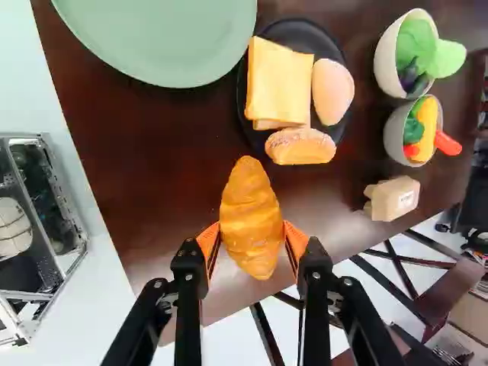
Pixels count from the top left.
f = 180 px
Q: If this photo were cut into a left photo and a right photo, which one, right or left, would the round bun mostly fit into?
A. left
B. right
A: B. right
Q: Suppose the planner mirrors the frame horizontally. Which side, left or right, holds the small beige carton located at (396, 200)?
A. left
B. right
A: A. left
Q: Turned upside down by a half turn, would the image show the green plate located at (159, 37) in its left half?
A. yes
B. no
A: B. no
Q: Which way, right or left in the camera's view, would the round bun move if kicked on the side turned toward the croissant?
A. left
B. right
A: B. right
